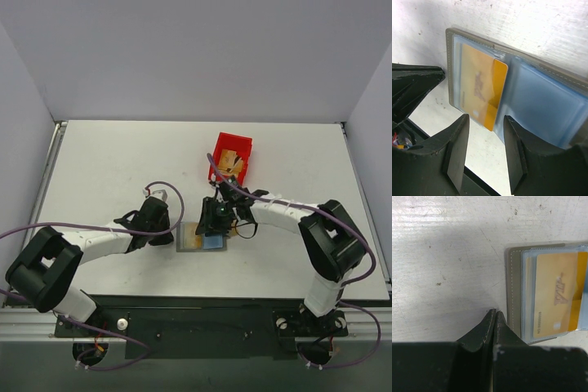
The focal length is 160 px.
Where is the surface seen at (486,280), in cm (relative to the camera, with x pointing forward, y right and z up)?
(14.1, -0.3, 1.1)

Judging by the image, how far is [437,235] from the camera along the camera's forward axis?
0.394 feet

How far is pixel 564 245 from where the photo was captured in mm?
152

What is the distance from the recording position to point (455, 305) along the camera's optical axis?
0.140 m

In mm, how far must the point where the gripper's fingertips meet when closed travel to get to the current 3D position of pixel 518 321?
24

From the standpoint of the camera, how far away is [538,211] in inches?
5.33

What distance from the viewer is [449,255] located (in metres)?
0.126

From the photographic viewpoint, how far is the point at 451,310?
14.0cm

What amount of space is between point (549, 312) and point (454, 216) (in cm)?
11.9

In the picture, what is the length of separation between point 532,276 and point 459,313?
0.072 metres

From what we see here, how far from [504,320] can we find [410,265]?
0.259 ft

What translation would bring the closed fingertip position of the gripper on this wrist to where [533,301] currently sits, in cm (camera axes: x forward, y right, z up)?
(-0.1, 3.5, 1.1)

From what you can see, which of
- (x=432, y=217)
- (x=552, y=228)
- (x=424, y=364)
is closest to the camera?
(x=424, y=364)

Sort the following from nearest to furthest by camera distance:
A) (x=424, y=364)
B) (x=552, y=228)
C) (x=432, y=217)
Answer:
(x=424, y=364) < (x=432, y=217) < (x=552, y=228)

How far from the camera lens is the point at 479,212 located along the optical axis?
0.123m

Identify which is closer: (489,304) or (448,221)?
(448,221)

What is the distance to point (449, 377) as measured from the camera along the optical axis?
0.033 m

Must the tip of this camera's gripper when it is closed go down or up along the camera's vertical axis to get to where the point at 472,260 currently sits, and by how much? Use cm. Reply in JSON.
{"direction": "up", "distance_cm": 4.6}

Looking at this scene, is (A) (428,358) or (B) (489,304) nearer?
(A) (428,358)

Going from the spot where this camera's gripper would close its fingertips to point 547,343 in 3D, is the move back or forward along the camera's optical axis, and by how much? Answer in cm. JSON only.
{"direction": "forward", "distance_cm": 3.5}

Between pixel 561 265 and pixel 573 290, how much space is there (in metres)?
0.032

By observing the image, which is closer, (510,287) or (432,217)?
(432,217)

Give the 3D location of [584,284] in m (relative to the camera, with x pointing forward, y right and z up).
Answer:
(0.160, 0.099, 0.010)

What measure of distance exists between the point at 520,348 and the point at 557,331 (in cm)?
15.3

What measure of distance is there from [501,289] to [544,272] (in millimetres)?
41

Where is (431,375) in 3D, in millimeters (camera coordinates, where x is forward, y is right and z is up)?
(30, -11, -15)

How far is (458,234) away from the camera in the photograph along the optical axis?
12.4 cm
